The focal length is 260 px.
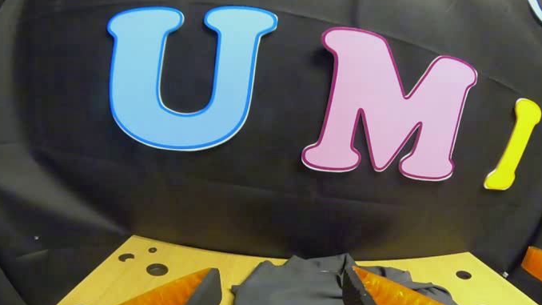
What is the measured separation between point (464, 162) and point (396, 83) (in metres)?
0.28

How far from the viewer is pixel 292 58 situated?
43.4 cm

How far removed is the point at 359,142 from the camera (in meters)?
0.47

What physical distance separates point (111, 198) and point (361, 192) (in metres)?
0.58

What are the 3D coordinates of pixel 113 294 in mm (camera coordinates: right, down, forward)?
(-341, 334, 386)

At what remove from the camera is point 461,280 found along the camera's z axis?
45.8 centimetres

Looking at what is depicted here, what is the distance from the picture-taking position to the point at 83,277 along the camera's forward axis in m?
0.51

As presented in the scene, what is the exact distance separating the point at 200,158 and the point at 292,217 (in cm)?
24.2

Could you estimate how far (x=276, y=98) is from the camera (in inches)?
17.96

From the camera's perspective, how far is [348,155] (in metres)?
0.48

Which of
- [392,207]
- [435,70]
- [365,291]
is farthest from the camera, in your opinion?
[392,207]

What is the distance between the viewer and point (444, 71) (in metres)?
0.41

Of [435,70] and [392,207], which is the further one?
[392,207]

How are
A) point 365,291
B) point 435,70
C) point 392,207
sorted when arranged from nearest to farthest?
point 365,291
point 435,70
point 392,207

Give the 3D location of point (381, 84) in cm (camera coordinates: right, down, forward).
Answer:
(20.5, -14.6, 43.1)

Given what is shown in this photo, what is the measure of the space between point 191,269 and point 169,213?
160 mm

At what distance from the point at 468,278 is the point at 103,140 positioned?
100.1 cm

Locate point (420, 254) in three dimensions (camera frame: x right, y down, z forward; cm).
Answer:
(41.1, 32.1, 57.0)

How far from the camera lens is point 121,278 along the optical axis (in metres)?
0.44

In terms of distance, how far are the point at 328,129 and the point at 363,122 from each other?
68mm

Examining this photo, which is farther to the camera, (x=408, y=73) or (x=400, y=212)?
(x=400, y=212)

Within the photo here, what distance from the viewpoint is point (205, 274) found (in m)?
0.13

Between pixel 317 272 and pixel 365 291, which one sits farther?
pixel 317 272
